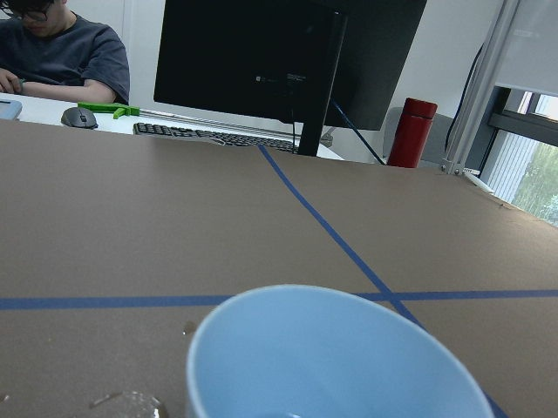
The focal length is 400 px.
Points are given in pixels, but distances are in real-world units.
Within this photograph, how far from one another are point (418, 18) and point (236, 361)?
2.907ft

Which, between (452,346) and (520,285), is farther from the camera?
(520,285)

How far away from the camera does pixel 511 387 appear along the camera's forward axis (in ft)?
0.795

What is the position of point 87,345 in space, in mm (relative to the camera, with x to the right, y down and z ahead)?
(-98, 71, 206)

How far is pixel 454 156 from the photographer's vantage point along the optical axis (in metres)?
0.755

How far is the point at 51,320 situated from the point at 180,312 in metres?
0.069

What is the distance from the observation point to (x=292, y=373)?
0.188 meters

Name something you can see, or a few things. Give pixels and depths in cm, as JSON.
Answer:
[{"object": "operator", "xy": [62, 51], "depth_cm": 132.6}]

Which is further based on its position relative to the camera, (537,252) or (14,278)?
(537,252)

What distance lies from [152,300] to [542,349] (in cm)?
27.4

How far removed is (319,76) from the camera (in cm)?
71.1

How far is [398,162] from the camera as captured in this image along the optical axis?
83.4 cm

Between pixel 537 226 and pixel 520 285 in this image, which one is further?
pixel 537 226

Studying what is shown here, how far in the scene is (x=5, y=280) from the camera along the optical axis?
240 millimetres

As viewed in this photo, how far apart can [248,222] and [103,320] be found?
7.23 inches

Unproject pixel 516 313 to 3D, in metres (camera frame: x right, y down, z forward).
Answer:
(0.194, 0.087, 0.328)

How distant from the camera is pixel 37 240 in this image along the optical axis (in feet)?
0.938

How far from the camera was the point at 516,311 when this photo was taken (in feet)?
1.087
